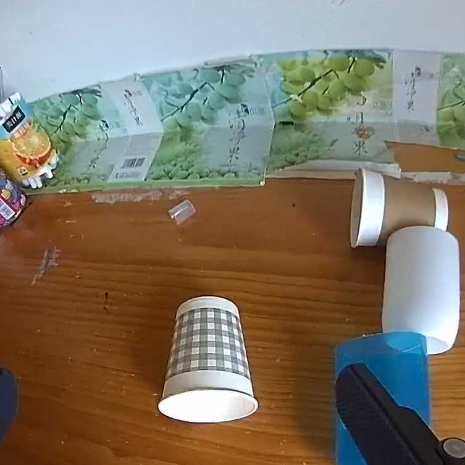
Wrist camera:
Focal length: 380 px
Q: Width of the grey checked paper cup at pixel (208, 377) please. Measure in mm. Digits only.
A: 58
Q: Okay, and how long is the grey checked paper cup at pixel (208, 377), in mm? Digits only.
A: 97
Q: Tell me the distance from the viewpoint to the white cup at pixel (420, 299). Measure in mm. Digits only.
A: 235
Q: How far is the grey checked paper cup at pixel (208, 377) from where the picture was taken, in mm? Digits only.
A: 247
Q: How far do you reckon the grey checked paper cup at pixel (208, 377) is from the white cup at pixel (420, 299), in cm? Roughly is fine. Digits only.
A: 16
